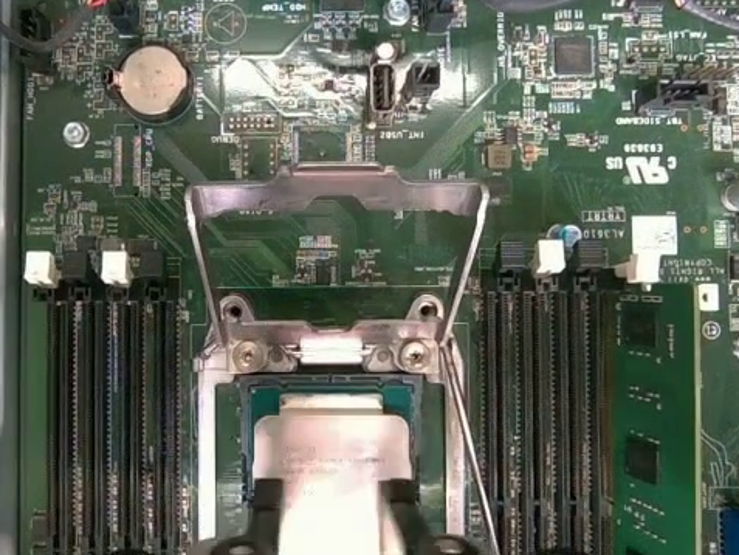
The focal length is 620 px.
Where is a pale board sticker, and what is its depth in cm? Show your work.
Position in the image: (653, 233)
Edge pixels: (632, 234), (677, 234)
Size in the image = 677 - 632 = 45 px
True size ≈ 1.3 cm
Depth = focal length * true size / size in the image = 620 * 1.3 / 45 = 17.9 cm
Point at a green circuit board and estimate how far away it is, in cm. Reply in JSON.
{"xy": [563, 109], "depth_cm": 17.9}
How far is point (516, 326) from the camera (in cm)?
17.4
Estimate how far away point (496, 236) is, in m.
0.178
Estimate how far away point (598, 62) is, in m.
0.179
